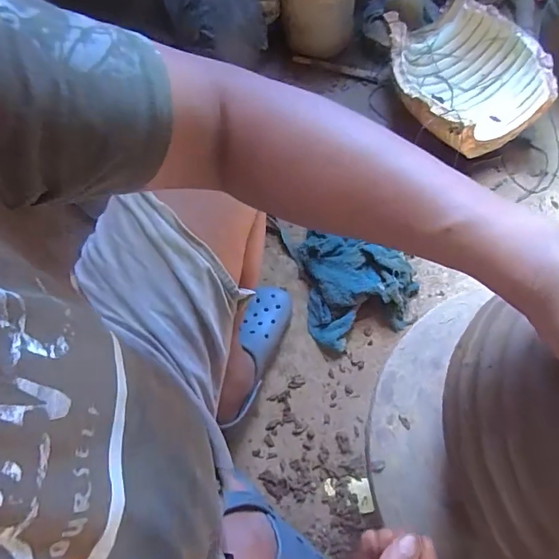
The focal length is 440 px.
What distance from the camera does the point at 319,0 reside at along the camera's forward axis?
882mm

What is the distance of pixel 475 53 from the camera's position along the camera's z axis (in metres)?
0.925

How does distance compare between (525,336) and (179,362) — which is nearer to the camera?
(525,336)

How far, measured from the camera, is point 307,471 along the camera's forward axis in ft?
2.393

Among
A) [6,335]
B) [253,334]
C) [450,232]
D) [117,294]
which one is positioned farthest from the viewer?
[253,334]

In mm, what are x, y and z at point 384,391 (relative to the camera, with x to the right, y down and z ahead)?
(125, 131, 513)

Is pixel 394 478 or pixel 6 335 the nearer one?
pixel 6 335

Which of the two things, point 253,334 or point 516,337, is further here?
point 253,334

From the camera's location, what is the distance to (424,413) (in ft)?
1.620

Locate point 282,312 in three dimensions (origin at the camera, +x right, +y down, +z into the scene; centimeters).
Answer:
(0.6, 5.7, 77.9)

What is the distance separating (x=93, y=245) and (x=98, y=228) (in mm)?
21

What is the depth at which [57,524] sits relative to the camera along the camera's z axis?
22.5cm

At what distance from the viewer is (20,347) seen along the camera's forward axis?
0.210 m

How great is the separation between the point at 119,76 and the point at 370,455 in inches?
17.12

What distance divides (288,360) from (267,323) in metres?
0.087

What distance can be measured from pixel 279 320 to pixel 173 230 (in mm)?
341

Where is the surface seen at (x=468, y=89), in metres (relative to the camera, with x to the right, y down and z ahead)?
(0.437, -0.437, 0.950)

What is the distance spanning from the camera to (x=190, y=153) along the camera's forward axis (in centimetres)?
28.1

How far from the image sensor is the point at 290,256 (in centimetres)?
86.4

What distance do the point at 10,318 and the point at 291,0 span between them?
92.3 cm

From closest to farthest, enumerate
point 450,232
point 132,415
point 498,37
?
point 450,232
point 132,415
point 498,37

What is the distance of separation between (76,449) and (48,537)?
3.8 centimetres

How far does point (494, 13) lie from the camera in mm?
881
